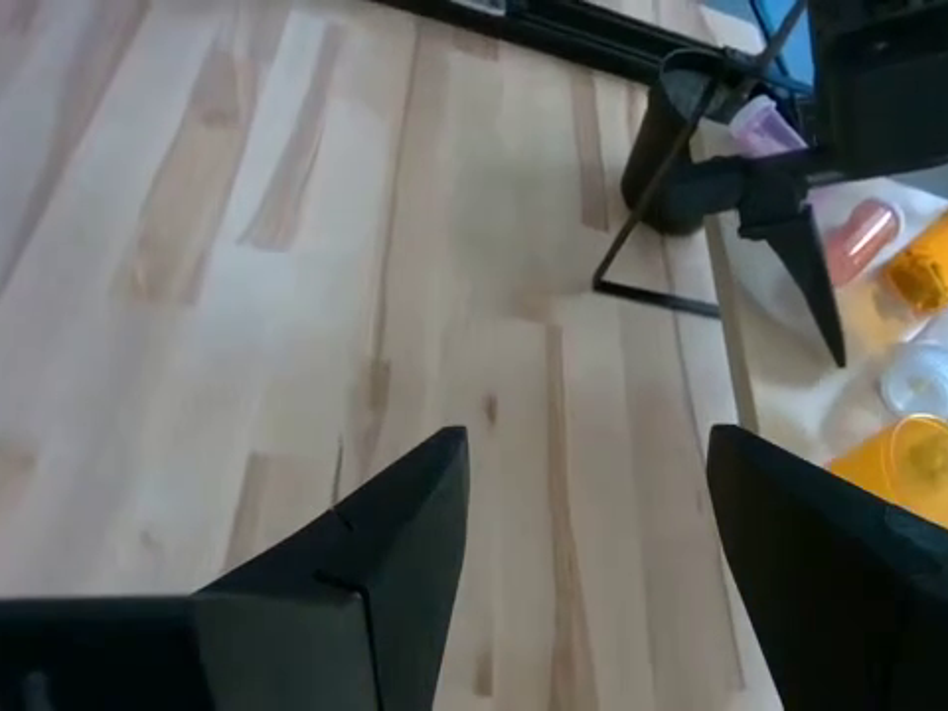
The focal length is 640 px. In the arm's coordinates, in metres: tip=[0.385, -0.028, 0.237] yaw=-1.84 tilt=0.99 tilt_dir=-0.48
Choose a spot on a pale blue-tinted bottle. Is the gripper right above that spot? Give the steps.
Pale blue-tinted bottle: pixel (933, 372)
Where the gripper would land: (402, 665)
Offset right in the picture ≈ 0.188 m
Offset up in the picture ≈ 0.100 m
Picture right, in the arm's axes = (cos(yaw), sin(yaw)) = (cos(-1.84), sin(-1.84)) = (-0.266, -0.964)
Picture up, in the arm's axes = (-sin(yaw), cos(yaw)) = (0.964, -0.266)
Move = offset right × picture right + offset up × picture up = 0.188 × (-0.266, -0.964) + 0.100 × (0.964, -0.266) = (0.046, -0.208) m
New position = tip + move = (0.385, -0.028) + (0.046, -0.208) = (0.431, -0.236) m
Length of the move = √(0.046² + (-0.208)²) = 0.213 m
Lined up (within 0.02 m)? 0.213 ≥ 0.02, so no
